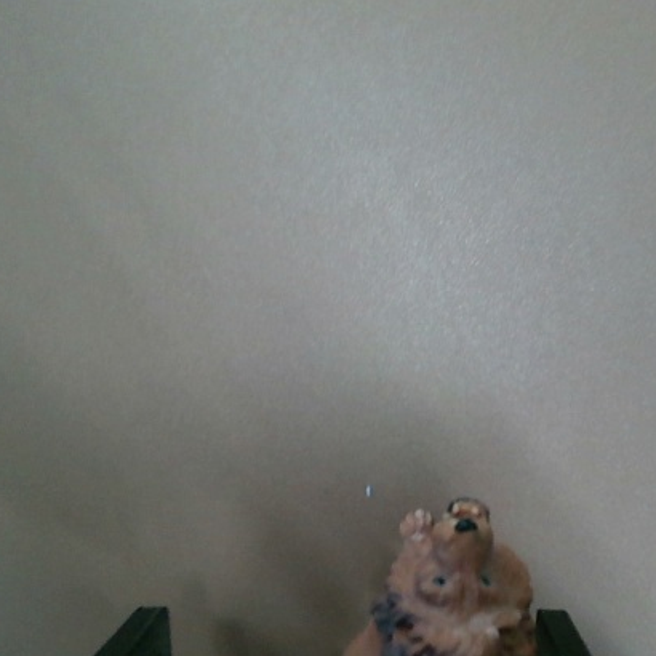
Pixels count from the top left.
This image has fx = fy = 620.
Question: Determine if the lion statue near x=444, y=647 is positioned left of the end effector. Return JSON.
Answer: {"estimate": false}

